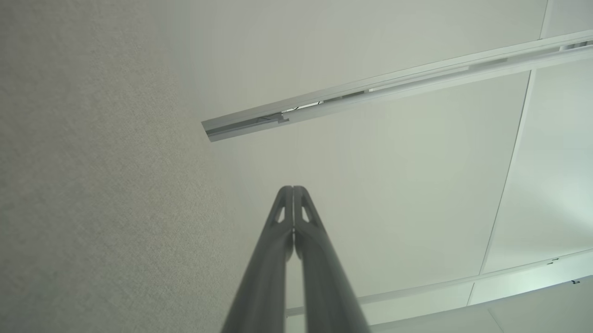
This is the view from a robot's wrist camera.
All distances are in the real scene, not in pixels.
Operator: Judging from the image, how far is pixel (376, 177) from pixel (487, 57)?
Robot: 0.478 metres.
Operator: Using depth, how far is pixel (366, 296) from pixel (262, 173)?
Robot: 0.860 metres.
Operator: which one closer to camera, pixel (265, 104) or pixel (376, 177)?
Robot: Pixel (265, 104).
Operator: Could you check which is nearer to the camera, pixel (487, 57) or pixel (366, 296)?
Robot: Pixel (487, 57).
Operator: What is the direct line distance between pixel (529, 245) and pixel (70, 171)?
Robot: 1.592 metres.
Operator: I want to know how far pixel (70, 171) is from the camera.
Robot: 0.145 metres.
Operator: How do pixel (262, 173) and pixel (529, 245) compare, which is closer to the camera?
Robot: Pixel (262, 173).
